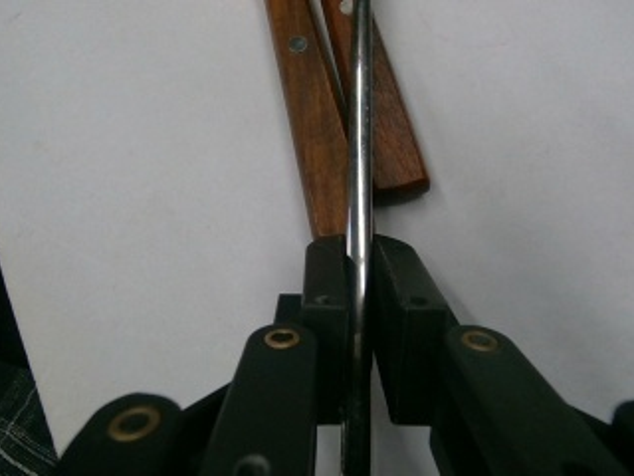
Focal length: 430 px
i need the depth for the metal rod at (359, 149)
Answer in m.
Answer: In camera coordinates, the metal rod at (359, 149) has a depth of 0.099 m.
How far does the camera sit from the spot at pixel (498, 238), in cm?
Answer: The distance between the lens and the spot at pixel (498, 238) is 11.0 cm.
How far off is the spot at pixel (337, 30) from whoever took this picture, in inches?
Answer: The spot at pixel (337, 30) has a depth from the camera of 5.0 in.
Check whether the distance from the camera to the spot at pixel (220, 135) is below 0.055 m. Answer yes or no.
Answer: no
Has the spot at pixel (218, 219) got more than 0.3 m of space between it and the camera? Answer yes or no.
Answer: no
